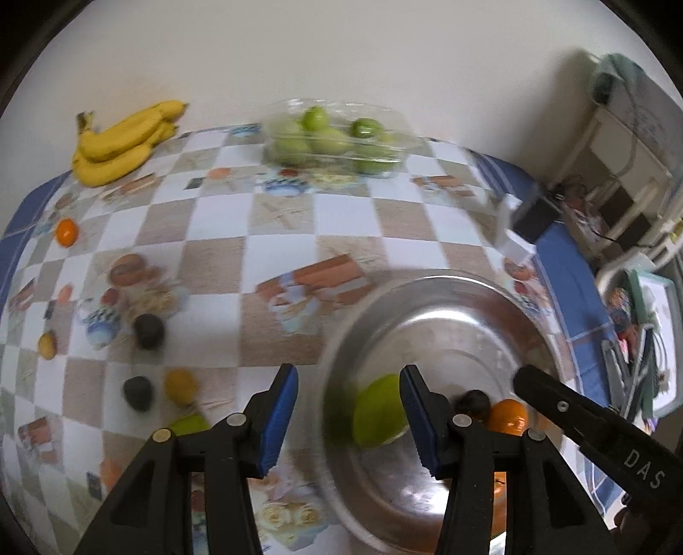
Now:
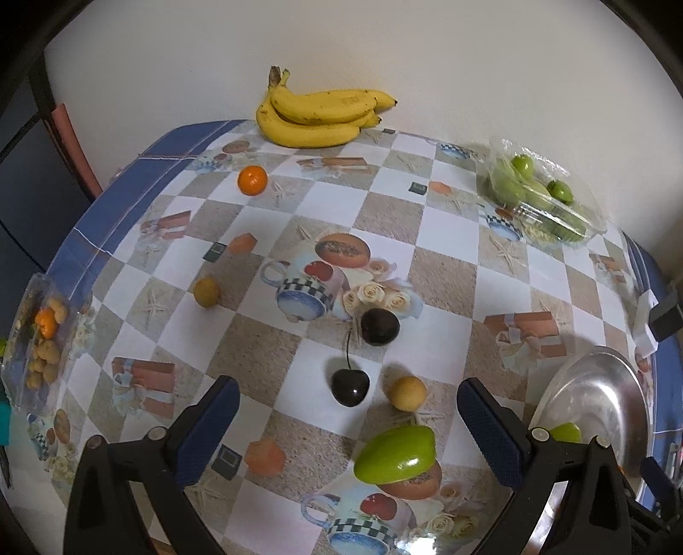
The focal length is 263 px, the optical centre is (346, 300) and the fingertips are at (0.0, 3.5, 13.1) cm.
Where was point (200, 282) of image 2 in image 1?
[40, 341]
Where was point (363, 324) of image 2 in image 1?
[137, 333]
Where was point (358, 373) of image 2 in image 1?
[139, 379]
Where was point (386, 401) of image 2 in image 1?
[168, 399]
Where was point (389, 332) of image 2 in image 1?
[150, 334]
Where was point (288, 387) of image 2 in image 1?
[107, 408]
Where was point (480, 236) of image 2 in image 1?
[252, 205]
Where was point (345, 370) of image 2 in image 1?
[129, 379]
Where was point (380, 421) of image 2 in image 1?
[171, 420]
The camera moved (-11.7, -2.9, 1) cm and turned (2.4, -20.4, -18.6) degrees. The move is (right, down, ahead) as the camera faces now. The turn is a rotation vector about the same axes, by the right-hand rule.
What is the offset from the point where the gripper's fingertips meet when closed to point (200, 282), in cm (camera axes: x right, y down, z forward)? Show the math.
Match in image 1: (40, 341)
Lens distortion: too large to triangulate
Depth by eye: about 20.6 cm
Right of the camera: about -12.9 cm
Down from the camera: about -1.6 cm
Offset = (right, down, depth) - fingertips = (-12.9, -1.6, 20.6) - (0.0, 3.5, 13.1) = (-12.9, -5.1, 7.5) cm
If I closed now, would that point be between the fingertips? no
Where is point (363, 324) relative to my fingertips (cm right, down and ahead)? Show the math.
Match in image 1: (137, 333)
Lens distortion: too large to triangulate
Depth by eye: about 19.5 cm
Right of the camera = (x - centre x) * depth / focal length = (363 - 346) * 19.5 / 263 = 1.3 cm
Down from the camera = (y - centre y) * depth / focal length = (324 - 300) * 19.5 / 263 = 1.8 cm
Offset = (right, down, depth) - fingertips = (1.3, 1.8, 19.5) - (0.0, 3.5, 13.1) = (1.3, -1.7, 6.4) cm
If I closed now, would that point be between the fingertips? no
